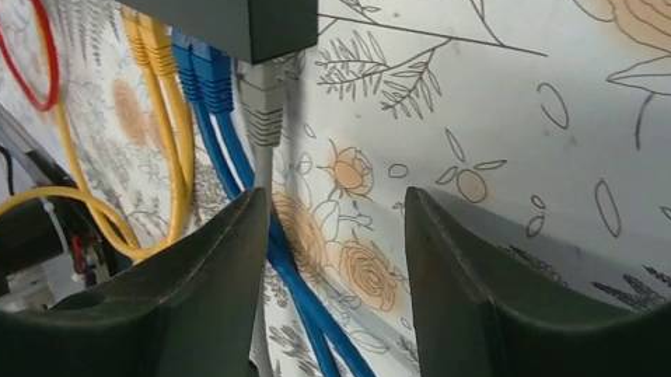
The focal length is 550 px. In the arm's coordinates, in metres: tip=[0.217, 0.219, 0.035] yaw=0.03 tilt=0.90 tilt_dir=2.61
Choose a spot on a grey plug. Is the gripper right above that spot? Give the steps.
Grey plug: at (261, 104)
Spot straight below the gripper: (392, 173)
Offset right in the image ≈ -0.040 m
Offset up in the image ≈ 0.014 m
Image right, in the arm's axes = (cos(yaw), sin(yaw)) = (cos(0.03), sin(0.03)) = (1.000, 0.030)
Image up, in the arm's axes = (-sin(yaw), cos(yaw)) = (-0.030, 1.000)
Move = offset right × image right + offset up × image up = -0.040 × (1.000, 0.030) + 0.014 × (-0.030, 1.000) = (-0.040, 0.013) m
Target = tip + move = (0.217, 0.219) + (-0.040, 0.013) = (0.177, 0.232) m
Length of the move = √((-0.040)² + 0.013²) = 0.042 m
Lined up (within 0.02 m)? 0.042 ≥ 0.02, so no
